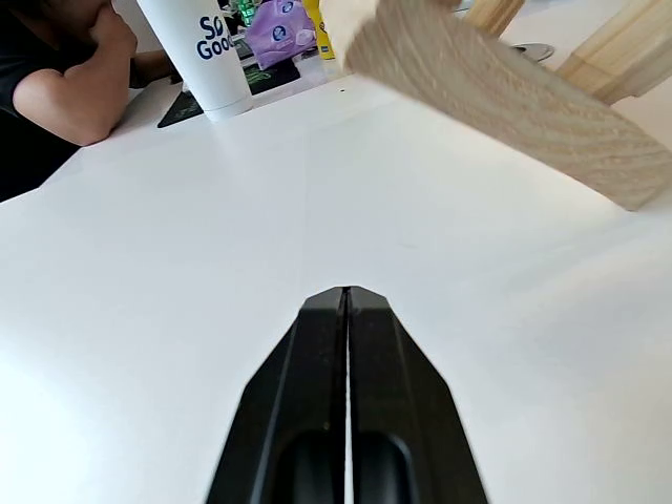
the point at x=575, y=135 distance from lens ... 123 millimeters.
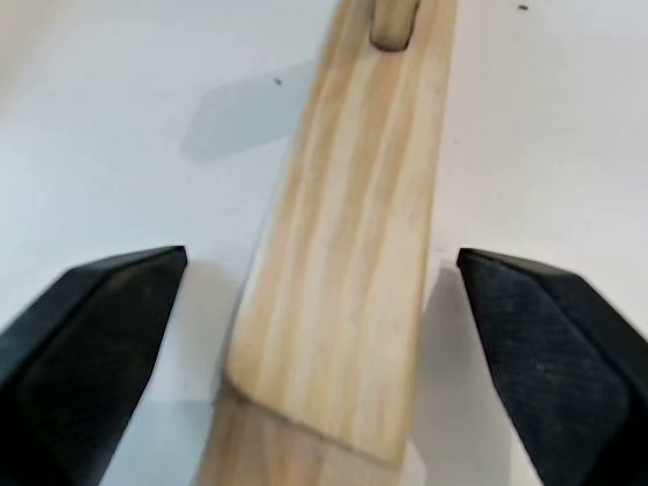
the point at x=354, y=305 distance from lens ... 76 millimeters.
